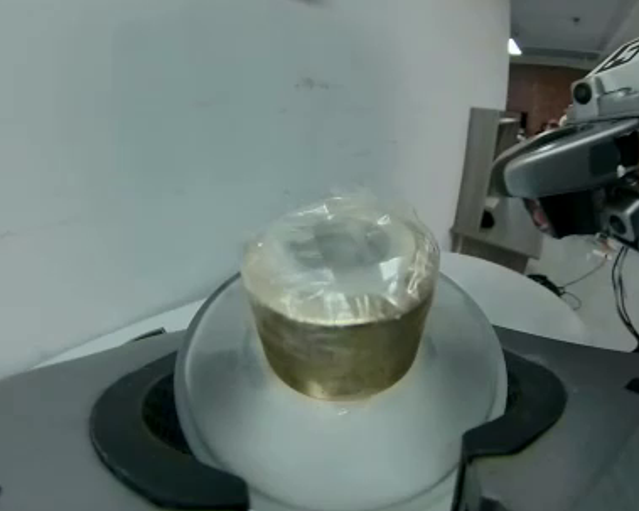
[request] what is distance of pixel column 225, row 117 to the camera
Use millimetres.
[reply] ~317 millimetres.
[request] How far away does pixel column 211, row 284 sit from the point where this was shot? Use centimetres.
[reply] ~42.3 centimetres.
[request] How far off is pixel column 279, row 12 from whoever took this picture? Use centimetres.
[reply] ~28.0 centimetres.
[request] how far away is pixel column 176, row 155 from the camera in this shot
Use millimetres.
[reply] ~300 millimetres.
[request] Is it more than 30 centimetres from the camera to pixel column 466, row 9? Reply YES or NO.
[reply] YES.
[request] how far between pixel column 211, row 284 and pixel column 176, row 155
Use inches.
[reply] ~8.6 inches.
